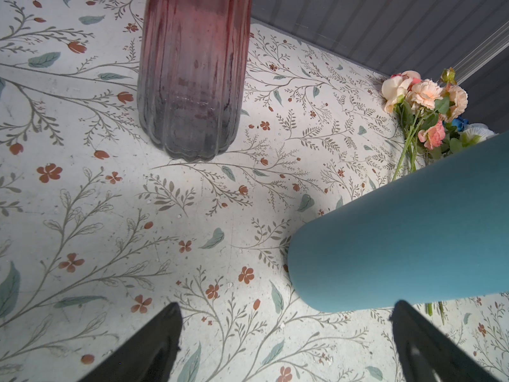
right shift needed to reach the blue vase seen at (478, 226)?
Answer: Yes
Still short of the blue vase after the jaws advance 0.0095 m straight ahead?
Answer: Yes
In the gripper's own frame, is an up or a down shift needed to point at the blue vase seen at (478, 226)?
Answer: Up
